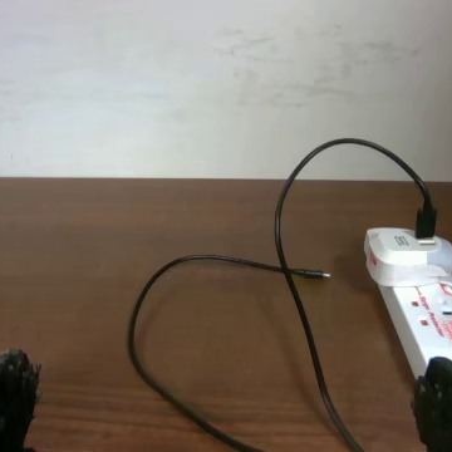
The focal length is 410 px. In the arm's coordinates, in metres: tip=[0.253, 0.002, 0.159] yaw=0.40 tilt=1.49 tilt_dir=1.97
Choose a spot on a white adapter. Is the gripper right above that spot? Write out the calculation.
White adapter: pixel (441, 327)
Where the gripper would land: below the image
Error right in the image ≈ 0.159 m
Error up in the image ≈ 0.171 m
Image right, in the arm's axes = (cos(yaw), sin(yaw)) = (cos(0.40), sin(0.40)) = (0.921, 0.389)
Image up, in the arm's axes = (-sin(yaw), cos(yaw)) = (-0.389, 0.921)
Move = error right × image right + error up × image up = 0.159 × (0.921, 0.389) + 0.171 × (-0.389, 0.921) = (0.080, 0.219) m
New position = tip + move = (0.253, 0.002) + (0.080, 0.219) = (0.333, 0.221) m
Length of the move = √(0.080² + 0.219²) = 0.233 m
Lined up (within 0.02 m)? 0.233 ≥ 0.02, so no
